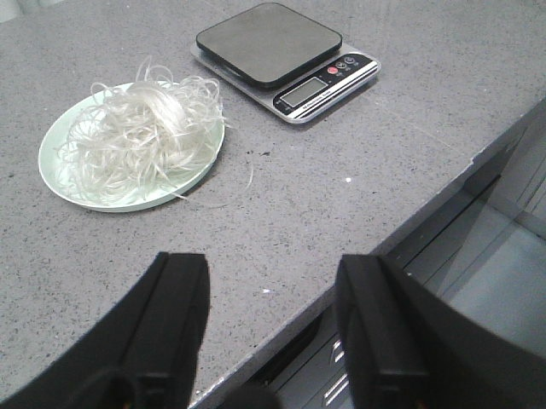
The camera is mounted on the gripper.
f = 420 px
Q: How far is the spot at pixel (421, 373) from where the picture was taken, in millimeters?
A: Depth: 76 mm.
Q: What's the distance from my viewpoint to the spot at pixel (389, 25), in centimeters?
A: 58.3 cm, roughly.
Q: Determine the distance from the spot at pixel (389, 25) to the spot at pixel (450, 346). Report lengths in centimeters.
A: Estimated: 58.3 cm.
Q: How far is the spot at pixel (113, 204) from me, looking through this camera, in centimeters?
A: 38.0 cm.
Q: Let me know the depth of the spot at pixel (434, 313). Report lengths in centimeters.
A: 8.2 cm from the camera.
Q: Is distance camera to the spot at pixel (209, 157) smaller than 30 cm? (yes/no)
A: No
